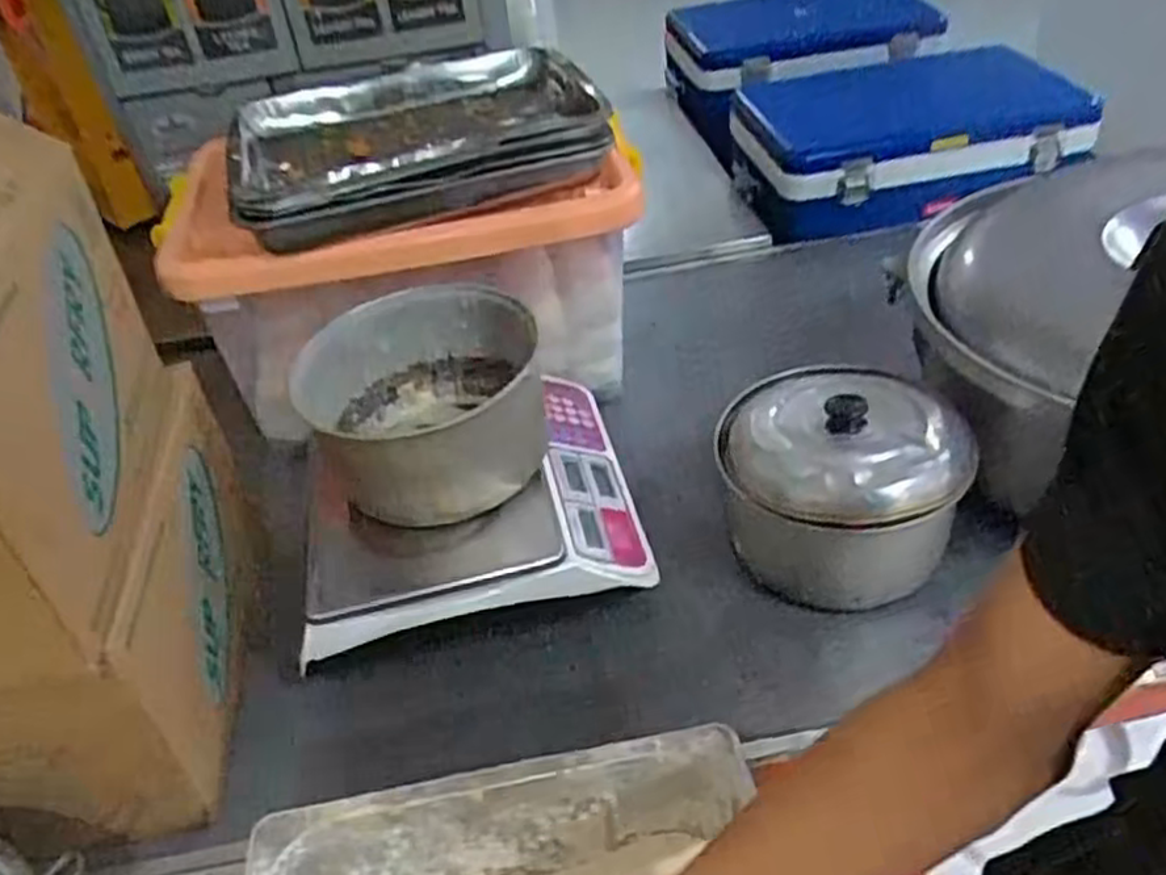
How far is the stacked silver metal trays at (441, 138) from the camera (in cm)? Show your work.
Edges: (227, 192), (609, 105)
Real size ≈ 42.9 cm
Apparent size = √((609 − 227)² + (192 − 105)²) = 392 px
Focal length ≈ 900 px
Distance = focal length × real size / apparent size = 900 × 42.9 / 392 = 98.5 cm
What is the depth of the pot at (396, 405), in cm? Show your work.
Edges: (291, 402), (544, 402)
Real size ≈ 24.2 cm
Apparent size = 544 − 291 = 253 px
Distance = focal length × real size / apparent size = 900 × 24.2 / 253 = 86.1 cm
